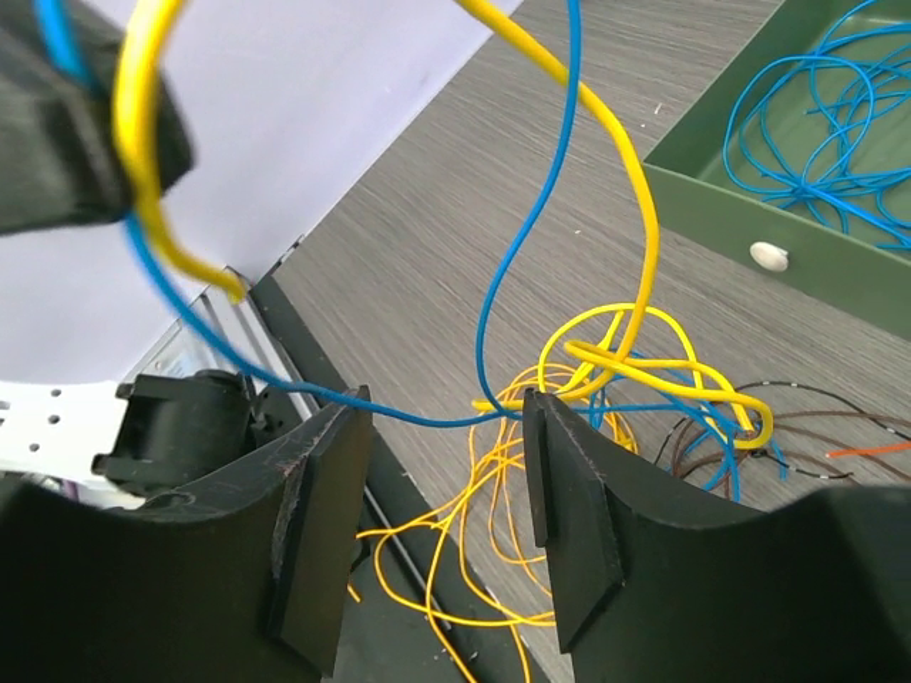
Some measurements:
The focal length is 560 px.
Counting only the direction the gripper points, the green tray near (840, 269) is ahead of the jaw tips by 12.2 centimetres.
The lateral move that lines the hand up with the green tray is 19.2 centimetres right.
